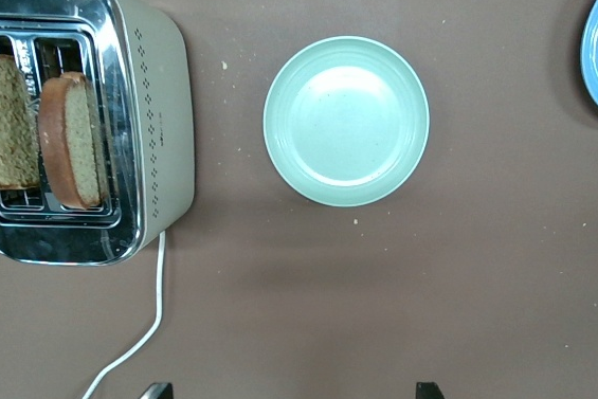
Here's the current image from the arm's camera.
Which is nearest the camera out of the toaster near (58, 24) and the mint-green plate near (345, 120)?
toaster

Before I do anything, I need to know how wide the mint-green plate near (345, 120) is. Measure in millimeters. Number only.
198

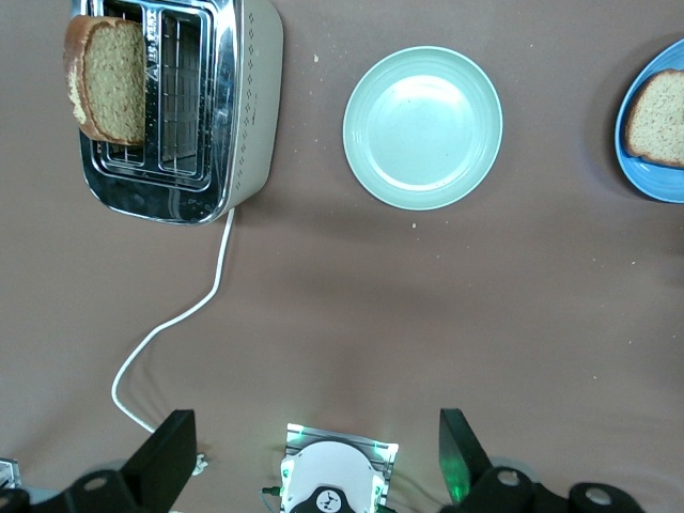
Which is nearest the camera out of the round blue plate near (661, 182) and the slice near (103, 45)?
slice

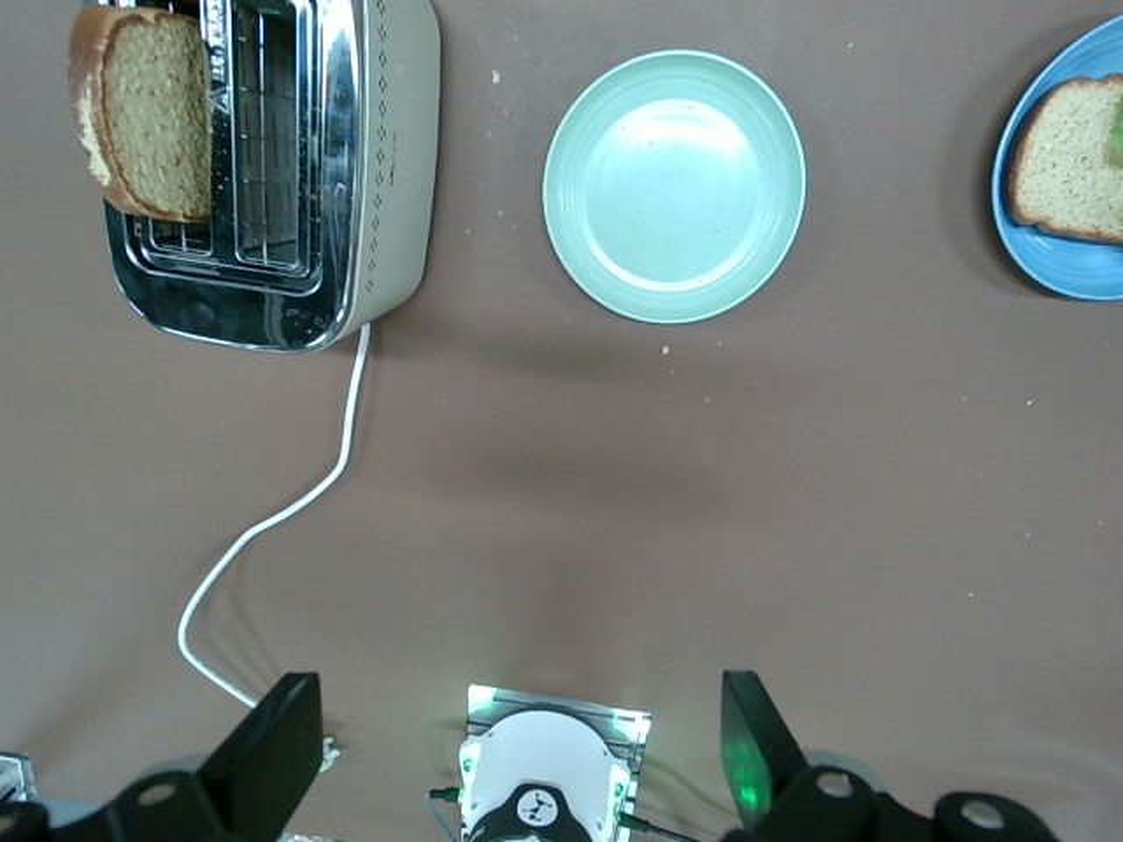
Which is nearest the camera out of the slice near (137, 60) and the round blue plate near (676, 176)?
slice

